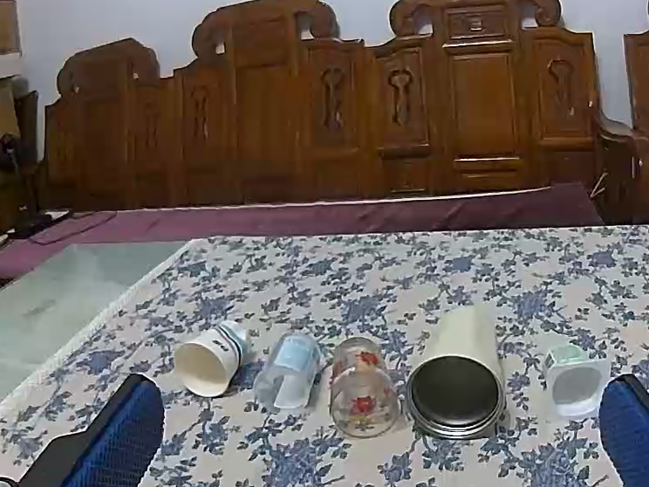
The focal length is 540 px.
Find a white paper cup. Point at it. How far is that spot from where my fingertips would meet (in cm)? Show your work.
Where the fingertips would meet: at (384, 379), depth ≈ 12.9 cm
White paper cup: at (207, 361), depth ≈ 56.2 cm
Forward = object depth - fingertip depth = 56.2 - 12.9 = 43.3 cm
Right of the fingertips ≈ -19.3 cm
Down from the fingertips ≈ 10.8 cm
Straight-line distance = √(forward² + right² + down²) = √(43.3² + (-19.3)² + 10.8²) = 48.6 cm
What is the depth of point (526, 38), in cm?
150.0
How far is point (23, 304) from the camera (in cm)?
86.2
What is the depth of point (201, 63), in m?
1.749
